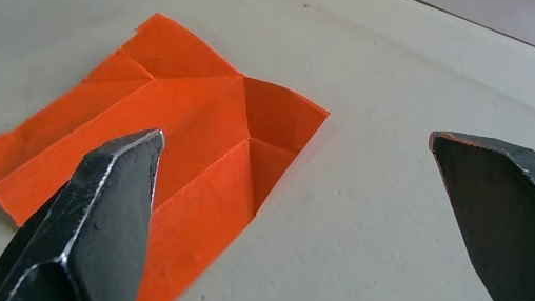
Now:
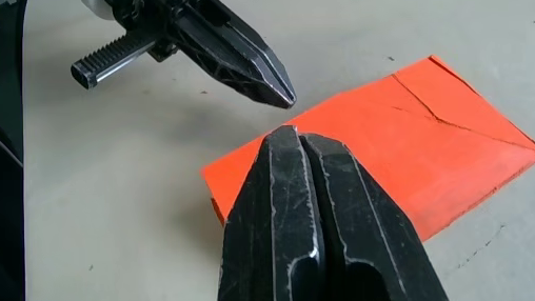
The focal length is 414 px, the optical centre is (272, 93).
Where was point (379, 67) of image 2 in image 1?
[122, 38]
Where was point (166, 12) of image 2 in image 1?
out of view
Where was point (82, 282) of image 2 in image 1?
out of view
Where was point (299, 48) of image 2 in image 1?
[56, 34]
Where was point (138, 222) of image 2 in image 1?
out of view
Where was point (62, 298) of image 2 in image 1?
out of view
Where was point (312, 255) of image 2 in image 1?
on the gripper
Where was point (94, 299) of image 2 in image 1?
out of view
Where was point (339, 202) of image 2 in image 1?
on the gripper
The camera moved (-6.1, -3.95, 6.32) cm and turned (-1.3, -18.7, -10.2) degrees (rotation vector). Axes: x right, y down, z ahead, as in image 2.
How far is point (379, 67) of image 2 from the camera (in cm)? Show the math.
Match in image 1: (122, 38)
Lens distortion: small
Corrected for the turn = (122, 38) rotated by (1.3, 18.7, 10.2) degrees = (274, 19)
Parallax in x = 274 - 379 = -105 px
Pixels from centre = 274 - 272 = 2 px
Depth = (focal length * move right - pixels from centre * move ahead) / parallax = (414 * (-6.1) - 2 * 6.32) / (-105) = (-2525.4 - 12.64) / (-105) = -2538.04 / (-105) = 24.2 cm
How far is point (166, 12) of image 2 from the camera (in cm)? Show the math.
Match in image 1: out of view, so can't triangulate
Depth by eye ~ 19.8 cm
